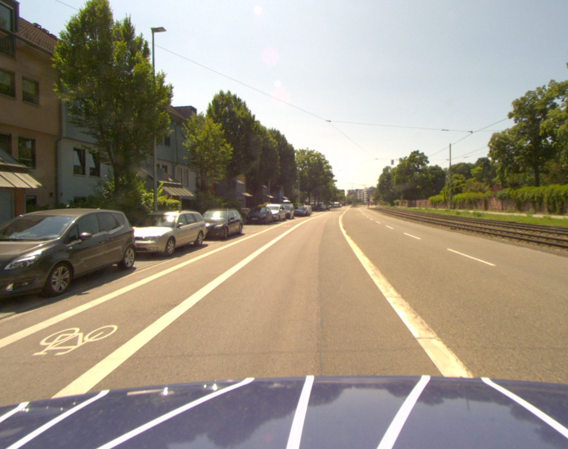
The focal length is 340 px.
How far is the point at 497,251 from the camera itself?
40.1 feet

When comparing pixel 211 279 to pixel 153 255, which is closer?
pixel 211 279

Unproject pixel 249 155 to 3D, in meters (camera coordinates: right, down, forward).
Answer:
(-3.23, -6.84, 33.59)

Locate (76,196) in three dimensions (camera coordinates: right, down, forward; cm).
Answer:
(-1106, -158, 1940)

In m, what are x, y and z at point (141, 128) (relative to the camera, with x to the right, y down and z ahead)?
(-6.11, -4.20, 15.28)

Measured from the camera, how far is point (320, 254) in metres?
11.9

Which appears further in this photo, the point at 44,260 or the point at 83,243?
the point at 83,243

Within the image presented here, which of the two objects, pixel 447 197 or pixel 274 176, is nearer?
pixel 274 176

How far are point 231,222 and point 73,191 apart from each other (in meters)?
8.61

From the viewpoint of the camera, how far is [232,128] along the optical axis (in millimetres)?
32506

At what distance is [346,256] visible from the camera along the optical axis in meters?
11.4

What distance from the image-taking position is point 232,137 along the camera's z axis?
32.7 m

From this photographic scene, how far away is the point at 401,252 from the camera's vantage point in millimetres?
11826

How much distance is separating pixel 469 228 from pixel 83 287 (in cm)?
2421

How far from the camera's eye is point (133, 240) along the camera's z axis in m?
9.63

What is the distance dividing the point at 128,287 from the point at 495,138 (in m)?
44.5

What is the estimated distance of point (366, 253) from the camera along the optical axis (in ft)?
38.3

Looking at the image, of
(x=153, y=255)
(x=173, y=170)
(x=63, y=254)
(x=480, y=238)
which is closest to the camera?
(x=63, y=254)

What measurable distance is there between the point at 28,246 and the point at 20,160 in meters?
12.5

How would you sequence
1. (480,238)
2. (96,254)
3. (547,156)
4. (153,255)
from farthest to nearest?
(547,156)
(480,238)
(153,255)
(96,254)

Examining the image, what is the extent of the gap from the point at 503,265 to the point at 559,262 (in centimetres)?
193

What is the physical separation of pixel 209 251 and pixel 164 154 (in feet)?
52.5

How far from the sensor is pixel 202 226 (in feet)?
49.1
